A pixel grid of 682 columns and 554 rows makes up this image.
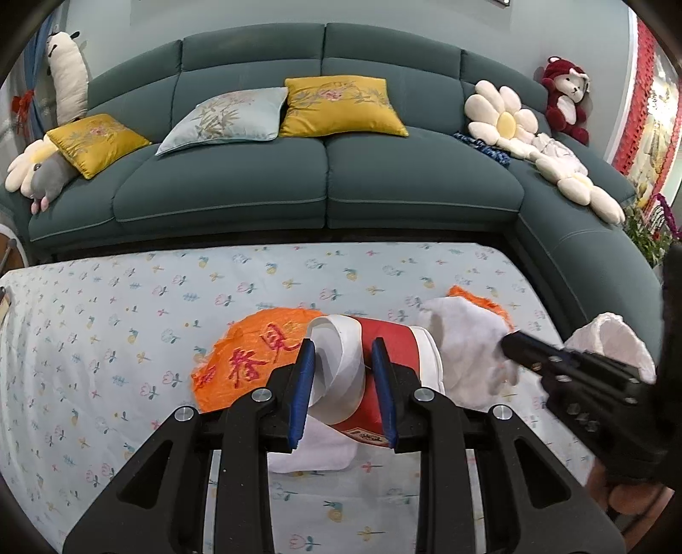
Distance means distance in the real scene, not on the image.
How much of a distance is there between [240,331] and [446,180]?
2.368 feet

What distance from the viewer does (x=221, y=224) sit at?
0.690 metres

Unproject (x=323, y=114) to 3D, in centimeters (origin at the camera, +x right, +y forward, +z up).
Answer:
(-6.1, 75.4, 53.9)

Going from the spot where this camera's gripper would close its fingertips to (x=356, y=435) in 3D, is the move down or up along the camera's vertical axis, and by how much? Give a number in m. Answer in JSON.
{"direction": "down", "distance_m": 0.047}

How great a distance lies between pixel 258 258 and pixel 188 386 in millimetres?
183

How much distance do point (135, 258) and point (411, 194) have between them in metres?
0.680

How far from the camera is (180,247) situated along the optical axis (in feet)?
2.412

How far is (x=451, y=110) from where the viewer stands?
1.009 m

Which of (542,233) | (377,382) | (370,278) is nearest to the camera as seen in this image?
(377,382)

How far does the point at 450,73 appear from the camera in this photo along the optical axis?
3.198 ft

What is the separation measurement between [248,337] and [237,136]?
2.359 ft

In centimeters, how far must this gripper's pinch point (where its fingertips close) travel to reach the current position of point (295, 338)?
9.6

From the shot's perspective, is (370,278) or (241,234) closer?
(370,278)

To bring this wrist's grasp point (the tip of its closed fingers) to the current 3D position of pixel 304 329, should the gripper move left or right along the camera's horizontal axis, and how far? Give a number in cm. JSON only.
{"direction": "left", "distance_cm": 3.2}

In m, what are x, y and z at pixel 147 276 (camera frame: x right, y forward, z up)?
(-0.269, 0.291, 0.000)

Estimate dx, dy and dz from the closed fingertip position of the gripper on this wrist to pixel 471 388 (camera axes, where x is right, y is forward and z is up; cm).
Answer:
(9.7, 3.6, -4.8)

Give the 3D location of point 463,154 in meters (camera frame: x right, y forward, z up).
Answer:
(0.438, 0.794, 0.440)

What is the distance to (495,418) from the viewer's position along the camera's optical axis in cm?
6.1

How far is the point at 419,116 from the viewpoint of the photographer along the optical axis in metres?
1.004

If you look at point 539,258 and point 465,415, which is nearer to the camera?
point 465,415

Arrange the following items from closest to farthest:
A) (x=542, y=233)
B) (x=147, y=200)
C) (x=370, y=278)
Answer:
(x=370, y=278) < (x=147, y=200) < (x=542, y=233)

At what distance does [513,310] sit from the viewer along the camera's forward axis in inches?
11.62

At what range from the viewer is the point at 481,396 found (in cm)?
16.2

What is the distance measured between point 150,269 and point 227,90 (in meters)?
1.024

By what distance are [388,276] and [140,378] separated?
315 mm

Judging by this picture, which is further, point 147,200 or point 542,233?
point 542,233

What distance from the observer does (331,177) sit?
0.680 m
